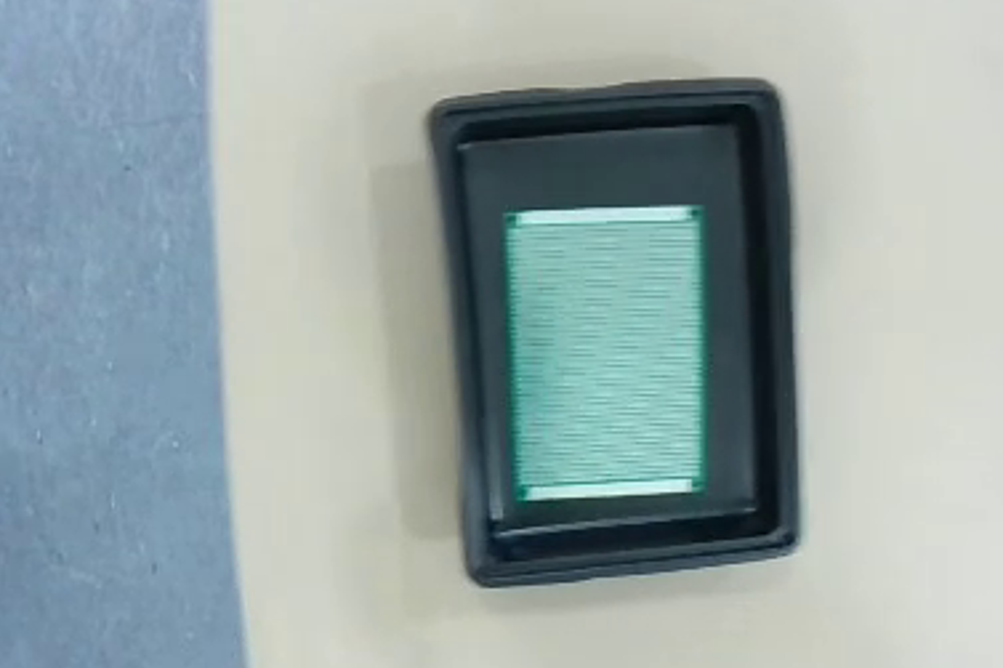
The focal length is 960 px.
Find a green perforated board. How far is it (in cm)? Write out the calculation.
Pixel: (607, 280)
Opposite edges: (604, 207), (612, 495)
Size in the image = sqrt((612 - 604)^2 + (495 - 207)^2) = 288 px
True size: about 12.0 cm
Distance = focal length * true size / size in the image = 960 * 12.0 / 288 = 40.0 cm
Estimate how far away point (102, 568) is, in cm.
136.6
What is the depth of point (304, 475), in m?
0.406
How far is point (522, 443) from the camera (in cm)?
39.6
